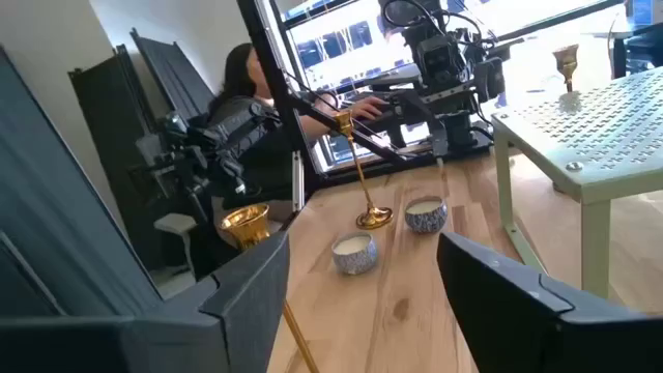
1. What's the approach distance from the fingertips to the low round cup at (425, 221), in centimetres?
33.2cm
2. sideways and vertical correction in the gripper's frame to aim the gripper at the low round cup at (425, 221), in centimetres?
Right: 11.1cm, then down: 15.6cm
